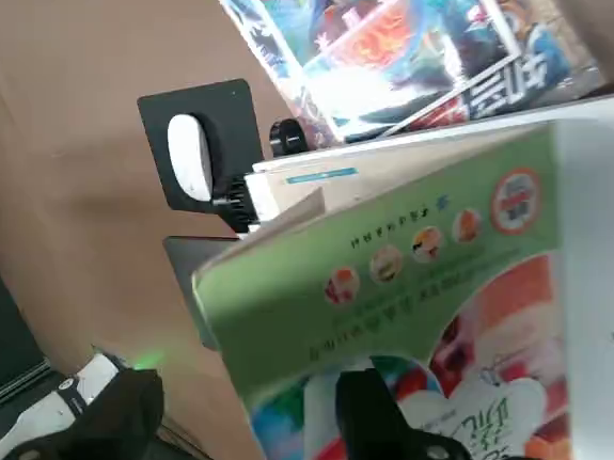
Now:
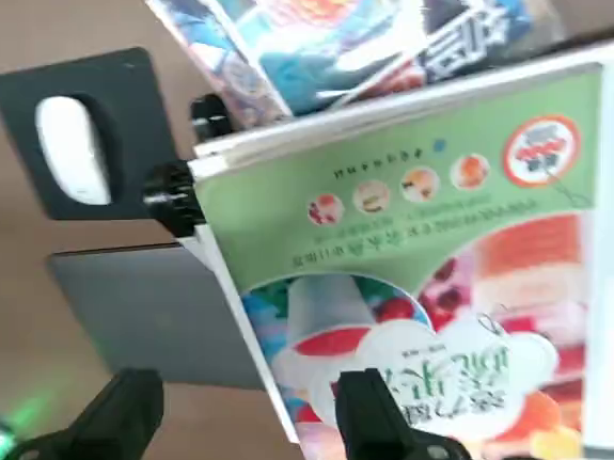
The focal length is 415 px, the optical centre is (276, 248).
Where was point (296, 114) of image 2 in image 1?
[348, 142]
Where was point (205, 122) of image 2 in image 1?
[279, 142]
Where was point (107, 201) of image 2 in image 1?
[208, 197]
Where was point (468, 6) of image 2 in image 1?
[508, 53]
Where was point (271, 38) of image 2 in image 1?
[330, 78]
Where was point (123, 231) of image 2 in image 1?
[220, 224]
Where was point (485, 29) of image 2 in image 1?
[525, 73]
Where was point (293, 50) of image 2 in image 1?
[347, 88]
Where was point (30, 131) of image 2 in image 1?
[163, 140]
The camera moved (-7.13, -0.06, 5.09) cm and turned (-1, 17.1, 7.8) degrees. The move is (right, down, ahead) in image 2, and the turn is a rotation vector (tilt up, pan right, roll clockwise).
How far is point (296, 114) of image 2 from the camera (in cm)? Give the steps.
Match in image 1: (348, 142)
Lens distortion: small
With the camera's turn undone = (348, 142) rotated by (1, -17.1, -7.8) degrees = (208, 134)
Parallax in x = 208 − 296 = -88 px
Pixels from centre = 208 − 276 = -68 px
Depth = (focal length × move right − pixels from centre × move ahead) ÷ parallax = (415 × (-7.13) − (-68) × 5.09) ÷ (-88) = (-2958.95 − (-346.12)) ÷ (-88) = -2612.83 ÷ (-88) = 29.7 cm
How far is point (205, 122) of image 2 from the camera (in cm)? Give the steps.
Match in image 1: (279, 142)
Lens distortion: small
With the camera's turn undone = (279, 142) rotated by (1, -17.1, -7.8) degrees = (136, 138)
Parallax in x = 136 − 205 = -69 px
Pixels from centre = 136 − 276 = -140 px
Depth = (focal length × move right − pixels from centre × move ahead) ÷ parallax = (415 × (-7.13) − (-140) × 5.09) ÷ (-69) = (-2958.95 − (-712.6)) ÷ (-69) = -2246.35 ÷ (-69) = 32.6 cm
